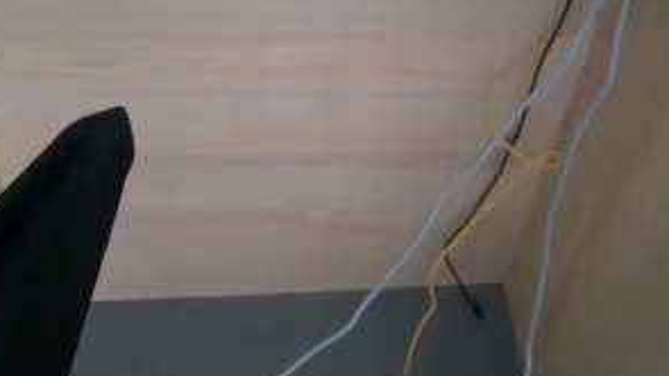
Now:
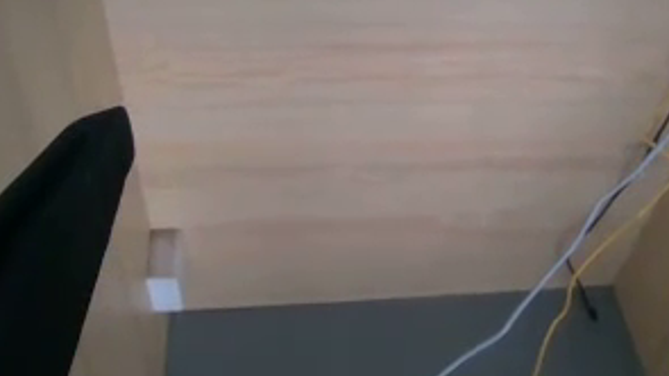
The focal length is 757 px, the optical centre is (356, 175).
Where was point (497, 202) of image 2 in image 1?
[365, 196]
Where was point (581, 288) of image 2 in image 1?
[460, 285]
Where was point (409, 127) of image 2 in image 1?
[257, 118]
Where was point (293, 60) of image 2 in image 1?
[124, 48]
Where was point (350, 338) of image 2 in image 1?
[228, 329]
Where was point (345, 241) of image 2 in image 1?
[216, 231]
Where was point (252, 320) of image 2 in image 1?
[133, 308]
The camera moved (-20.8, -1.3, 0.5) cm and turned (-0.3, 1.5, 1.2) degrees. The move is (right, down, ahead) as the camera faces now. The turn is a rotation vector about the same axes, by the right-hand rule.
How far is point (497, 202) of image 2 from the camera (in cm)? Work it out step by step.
Match in image 1: (365, 196)
Lens distortion: small
Without the rotation = (365, 196) rotated by (0.3, -1.5, -1.2) degrees = (346, 192)
Parallax in x = 346 − 497 = -151 px
Pixels from centre = 346 − 356 = -10 px
Depth = (focal length × move right − pixels from centre × move ahead) ÷ parallax = (757 × (-20.8) − (-10) × 0.5) ÷ (-151) = (-15745.6 − (-5)) ÷ (-151) = -15740.6 ÷ (-151) = 104.2 cm
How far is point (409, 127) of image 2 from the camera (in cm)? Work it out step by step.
Match in image 1: (257, 118)
Lens distortion: small
Without the rotation = (257, 118) rotated by (0.3, -1.5, -1.2) degrees = (236, 116)
Parallax in x = 236 − 409 = -173 px
Pixels from centre = 236 − 356 = -120 px
Depth = (focal length × move right − pixels from centre × move ahead) ÷ parallax = (757 × (-20.8) − (-120) × 0.5) ÷ (-173) = (-15745.6 − (-60)) ÷ (-173) = -15685.6 ÷ (-173) = 90.7 cm
